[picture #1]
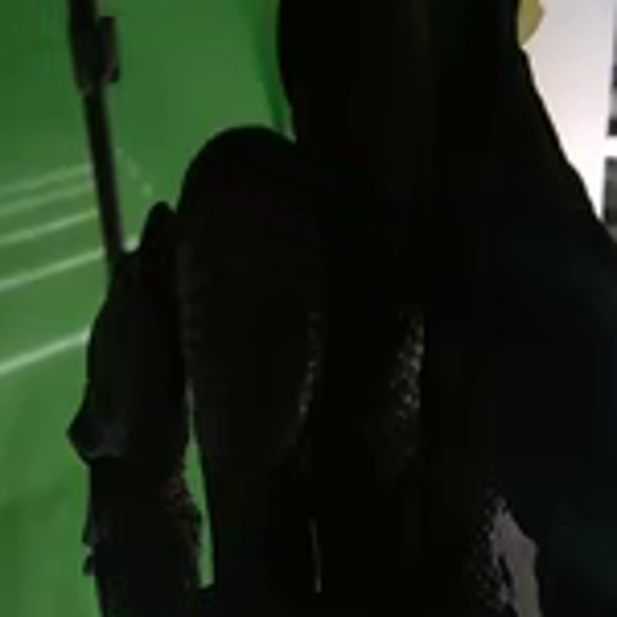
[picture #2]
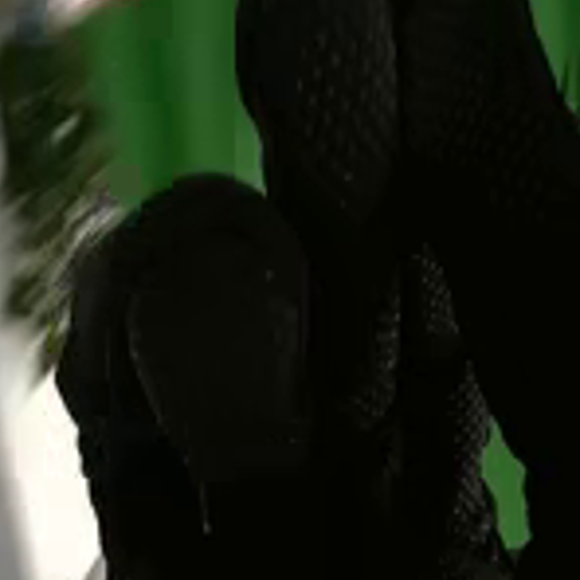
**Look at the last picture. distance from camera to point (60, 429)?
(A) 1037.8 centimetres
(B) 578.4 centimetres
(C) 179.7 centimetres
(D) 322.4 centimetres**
(D)

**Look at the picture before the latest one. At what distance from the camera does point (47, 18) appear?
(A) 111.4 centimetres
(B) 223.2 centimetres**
(A)

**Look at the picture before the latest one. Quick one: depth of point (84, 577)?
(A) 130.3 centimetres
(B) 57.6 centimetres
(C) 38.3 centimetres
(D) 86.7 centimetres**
(A)

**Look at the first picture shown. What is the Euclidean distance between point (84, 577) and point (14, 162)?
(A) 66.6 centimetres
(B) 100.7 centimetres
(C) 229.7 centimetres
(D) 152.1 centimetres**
(A)

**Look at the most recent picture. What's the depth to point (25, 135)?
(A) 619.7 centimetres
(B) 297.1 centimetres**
(B)

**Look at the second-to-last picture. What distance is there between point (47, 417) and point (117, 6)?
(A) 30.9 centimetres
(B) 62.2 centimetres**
(B)

